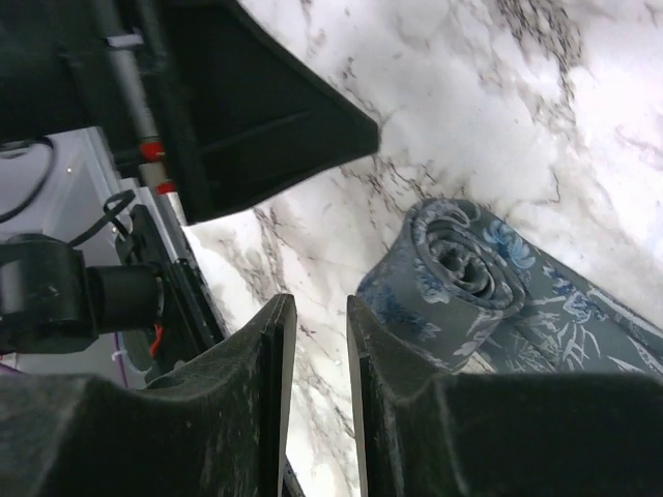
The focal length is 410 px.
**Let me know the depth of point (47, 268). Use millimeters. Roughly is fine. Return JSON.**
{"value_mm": 305}

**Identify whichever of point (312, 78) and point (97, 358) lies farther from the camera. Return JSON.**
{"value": "point (97, 358)"}

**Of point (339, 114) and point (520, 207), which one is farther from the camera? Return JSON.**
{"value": "point (520, 207)"}

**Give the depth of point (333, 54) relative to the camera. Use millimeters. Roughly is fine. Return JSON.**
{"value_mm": 276}

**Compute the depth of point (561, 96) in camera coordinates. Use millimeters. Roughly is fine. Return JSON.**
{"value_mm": 189}

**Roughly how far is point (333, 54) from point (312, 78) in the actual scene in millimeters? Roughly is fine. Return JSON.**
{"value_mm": 155}

